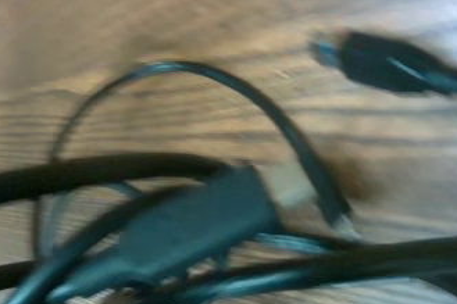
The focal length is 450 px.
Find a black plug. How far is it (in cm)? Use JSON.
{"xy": [382, 63], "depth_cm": 14.5}
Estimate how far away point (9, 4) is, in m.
0.286
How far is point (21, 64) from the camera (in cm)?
29.2
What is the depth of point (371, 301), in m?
0.168
